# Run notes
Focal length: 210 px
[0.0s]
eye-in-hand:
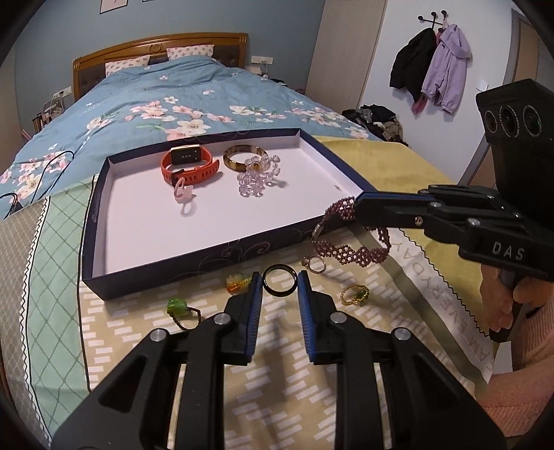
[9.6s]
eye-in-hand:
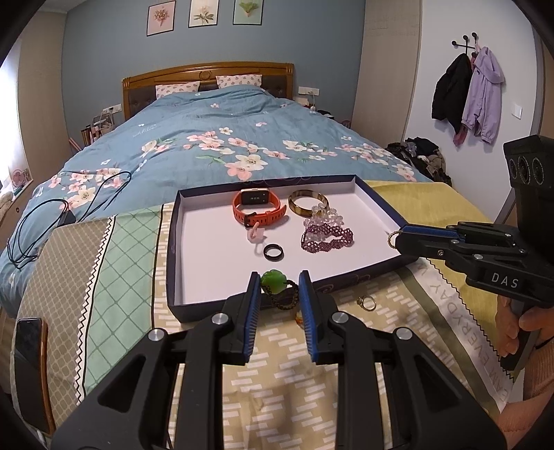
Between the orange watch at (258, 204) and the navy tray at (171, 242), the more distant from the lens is the orange watch.
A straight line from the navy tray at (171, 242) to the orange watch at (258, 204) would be 145 millimeters long.
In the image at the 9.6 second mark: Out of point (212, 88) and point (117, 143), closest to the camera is point (117, 143).
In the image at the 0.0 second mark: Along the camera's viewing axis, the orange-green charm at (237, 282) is 149 millimeters out.
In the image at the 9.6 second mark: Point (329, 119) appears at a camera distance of 1260 millimeters.
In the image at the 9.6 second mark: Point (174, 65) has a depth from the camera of 1508 millimeters.
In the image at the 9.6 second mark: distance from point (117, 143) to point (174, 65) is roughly 1384 millimeters
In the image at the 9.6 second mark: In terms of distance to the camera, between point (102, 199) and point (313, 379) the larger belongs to point (102, 199).
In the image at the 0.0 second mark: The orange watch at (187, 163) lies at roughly 255 millimeters from the camera.
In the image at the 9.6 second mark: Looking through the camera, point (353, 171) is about 634 millimeters away.
